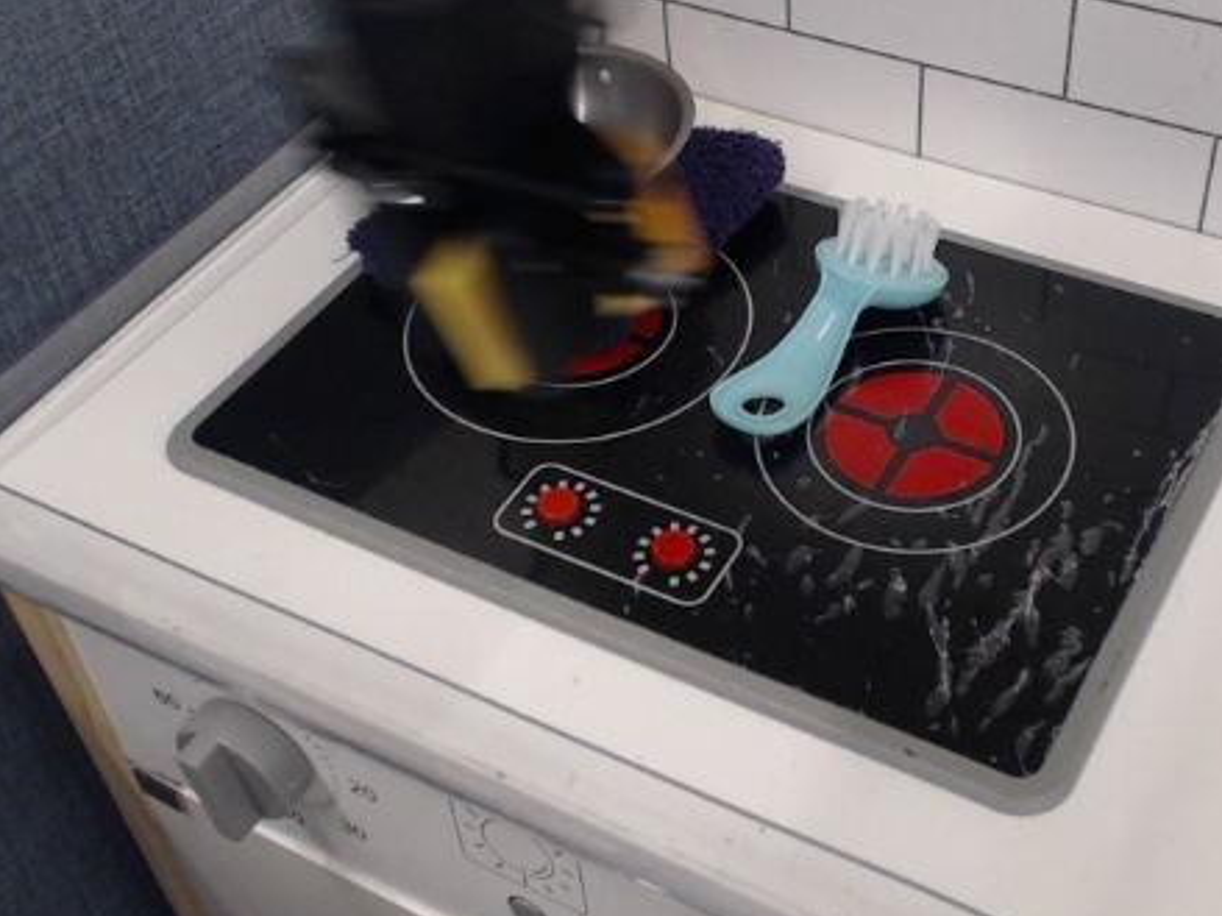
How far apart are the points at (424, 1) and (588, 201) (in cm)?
5.6
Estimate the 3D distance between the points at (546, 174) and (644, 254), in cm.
2.5
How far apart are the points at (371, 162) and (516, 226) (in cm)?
4.6
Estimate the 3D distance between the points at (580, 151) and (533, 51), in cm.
2.5
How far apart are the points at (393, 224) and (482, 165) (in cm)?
4.1
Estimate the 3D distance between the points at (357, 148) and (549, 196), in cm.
6.2
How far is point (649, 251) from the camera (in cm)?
34.7
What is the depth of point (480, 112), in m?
0.343
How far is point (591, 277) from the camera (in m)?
0.368
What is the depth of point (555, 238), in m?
0.353
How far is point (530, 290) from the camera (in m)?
0.364
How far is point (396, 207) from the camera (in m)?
0.373
